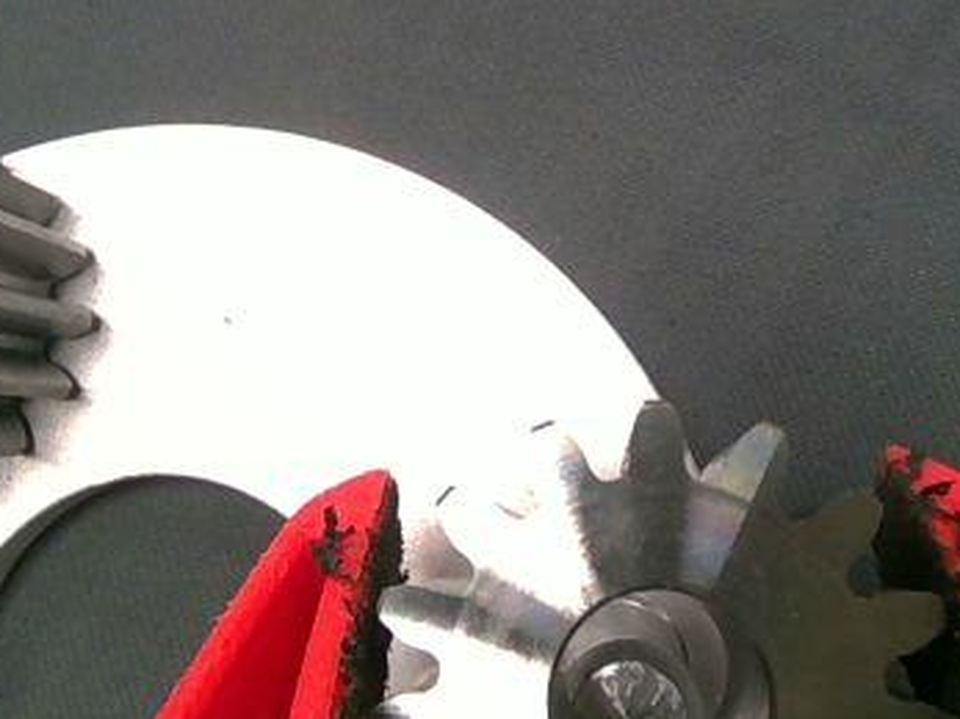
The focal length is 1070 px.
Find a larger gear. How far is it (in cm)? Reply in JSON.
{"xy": [665, 712], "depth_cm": 7.4}
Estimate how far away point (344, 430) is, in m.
0.131
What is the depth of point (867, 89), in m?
0.149
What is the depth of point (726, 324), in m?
0.140
